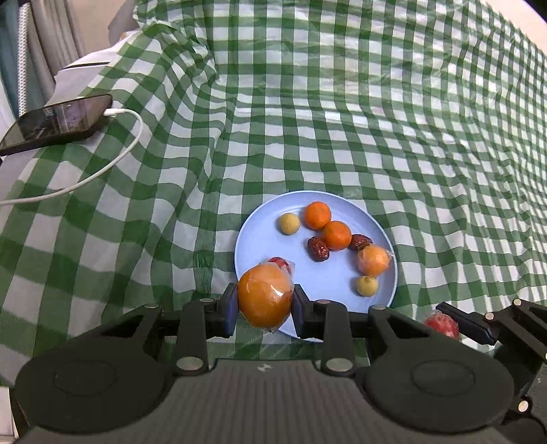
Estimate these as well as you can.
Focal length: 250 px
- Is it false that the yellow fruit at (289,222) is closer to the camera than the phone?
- Yes
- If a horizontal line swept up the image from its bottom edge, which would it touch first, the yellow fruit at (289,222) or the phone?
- The yellow fruit
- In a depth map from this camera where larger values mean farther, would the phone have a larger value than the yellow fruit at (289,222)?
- No
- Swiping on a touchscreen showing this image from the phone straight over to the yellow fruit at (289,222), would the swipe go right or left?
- Right
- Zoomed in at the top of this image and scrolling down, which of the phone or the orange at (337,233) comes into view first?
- The phone
